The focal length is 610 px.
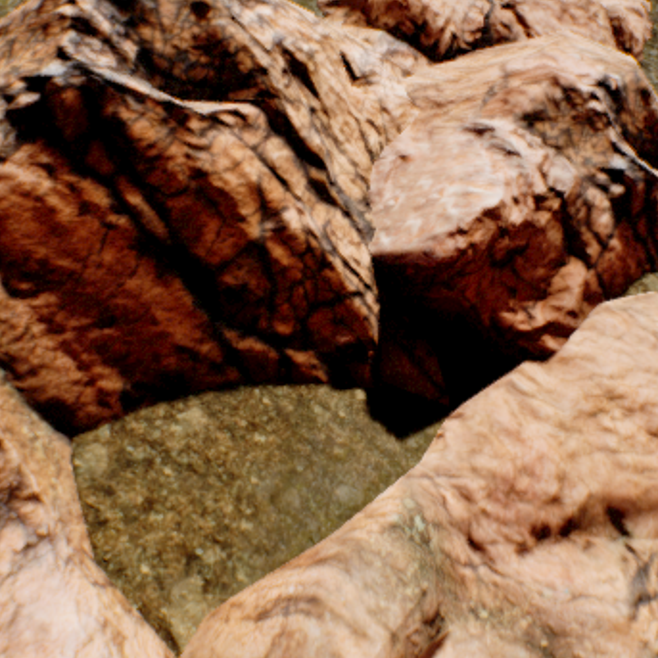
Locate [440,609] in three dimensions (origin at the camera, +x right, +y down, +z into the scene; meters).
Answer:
(2.67, 6.28, 15.12)

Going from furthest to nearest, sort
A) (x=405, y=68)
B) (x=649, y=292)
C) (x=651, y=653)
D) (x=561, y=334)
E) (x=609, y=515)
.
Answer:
1. (x=405, y=68)
2. (x=649, y=292)
3. (x=561, y=334)
4. (x=609, y=515)
5. (x=651, y=653)

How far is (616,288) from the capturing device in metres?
20.9

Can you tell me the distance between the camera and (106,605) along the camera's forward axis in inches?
572

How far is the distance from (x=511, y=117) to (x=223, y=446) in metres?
14.5

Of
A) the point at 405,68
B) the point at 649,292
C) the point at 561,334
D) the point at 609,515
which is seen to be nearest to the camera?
the point at 609,515

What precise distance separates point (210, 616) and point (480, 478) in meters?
7.34

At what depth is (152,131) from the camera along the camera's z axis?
52.3ft

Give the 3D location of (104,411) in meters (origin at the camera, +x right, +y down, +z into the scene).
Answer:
(-5.61, 1.93, 16.94)

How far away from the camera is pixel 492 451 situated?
17500mm

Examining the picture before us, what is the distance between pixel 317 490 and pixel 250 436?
2.26 m

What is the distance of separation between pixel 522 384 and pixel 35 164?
14.6 m

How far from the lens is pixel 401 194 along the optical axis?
2068 cm

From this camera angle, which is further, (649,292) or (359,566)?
(649,292)

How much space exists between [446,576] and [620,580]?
4.35m

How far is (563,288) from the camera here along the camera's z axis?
19.6 meters

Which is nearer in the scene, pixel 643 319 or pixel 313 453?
pixel 313 453

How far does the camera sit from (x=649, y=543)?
16714 millimetres

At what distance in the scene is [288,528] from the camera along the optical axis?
16.3 m

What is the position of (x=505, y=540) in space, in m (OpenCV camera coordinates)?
(4.73, 5.41, 16.80)

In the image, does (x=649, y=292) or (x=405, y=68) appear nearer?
(x=649, y=292)

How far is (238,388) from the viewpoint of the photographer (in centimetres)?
1793

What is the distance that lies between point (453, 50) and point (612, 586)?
22.3m
